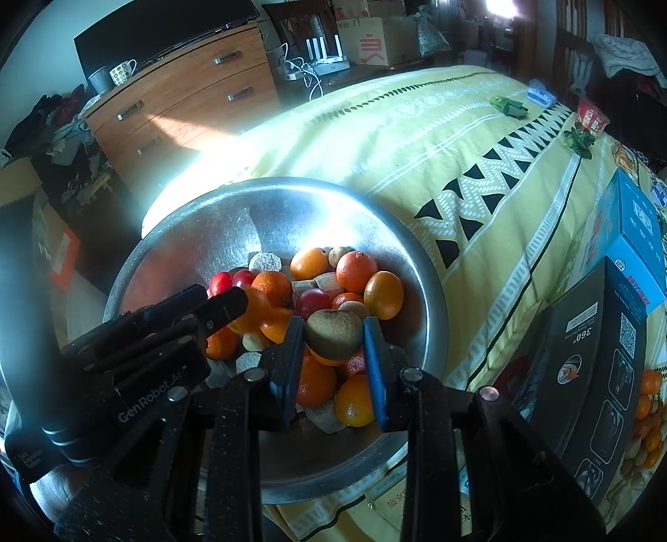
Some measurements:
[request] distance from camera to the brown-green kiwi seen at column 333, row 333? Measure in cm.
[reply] Roughly 11.1 centimeters
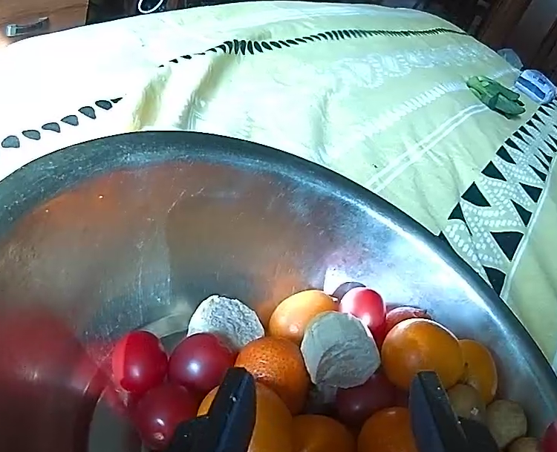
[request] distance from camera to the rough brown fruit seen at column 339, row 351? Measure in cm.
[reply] Roughly 18.3 centimeters
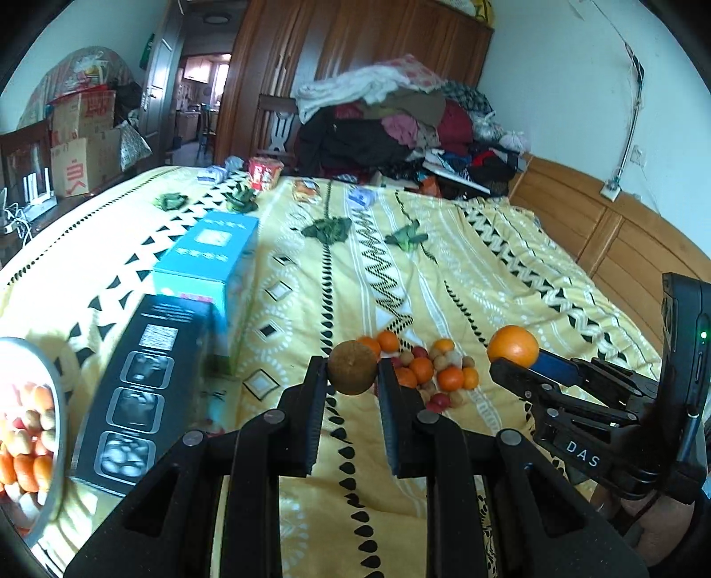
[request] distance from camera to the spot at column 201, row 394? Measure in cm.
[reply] Roughly 18.4 centimeters
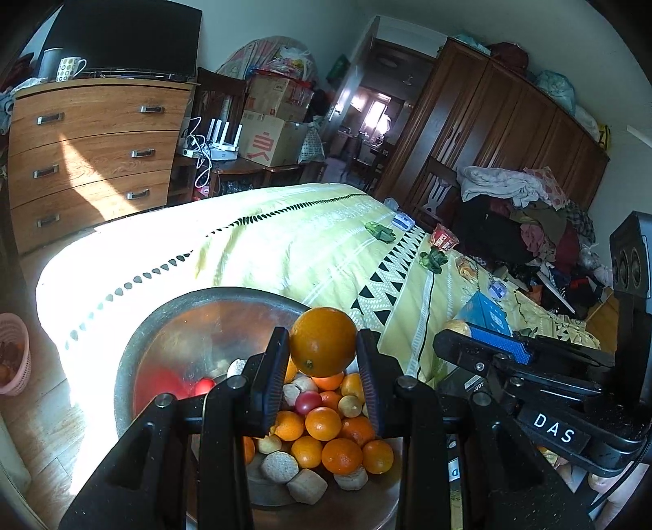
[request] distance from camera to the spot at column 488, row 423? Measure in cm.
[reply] Roughly 5.1 centimeters
